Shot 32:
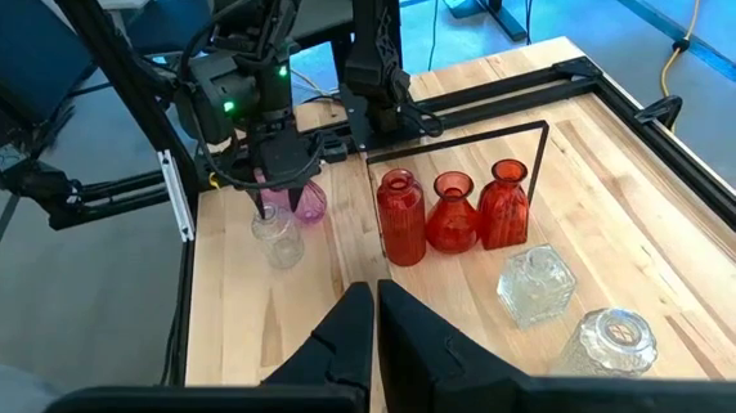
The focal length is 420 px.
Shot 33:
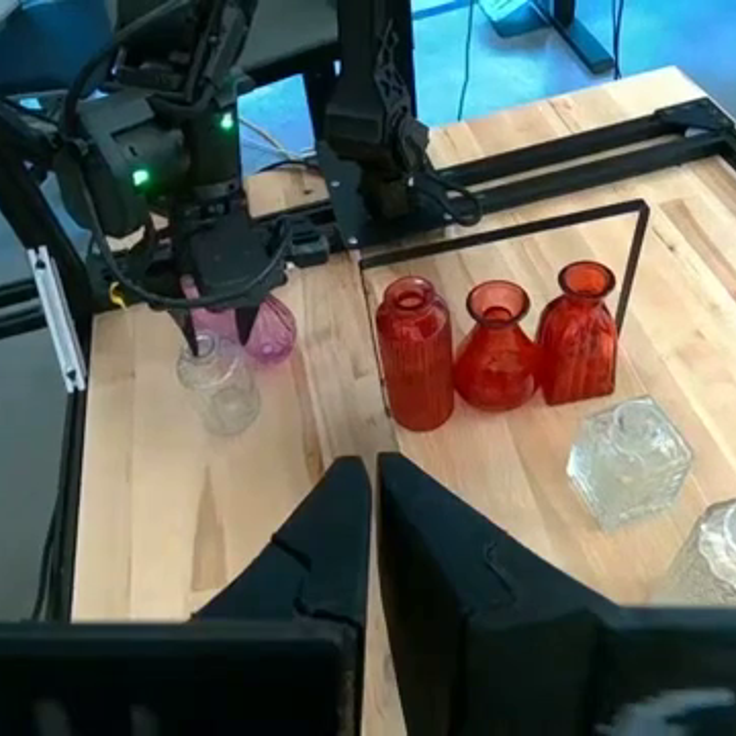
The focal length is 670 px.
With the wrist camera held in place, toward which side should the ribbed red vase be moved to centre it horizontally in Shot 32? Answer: Left
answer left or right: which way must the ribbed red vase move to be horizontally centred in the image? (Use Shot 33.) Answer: Left
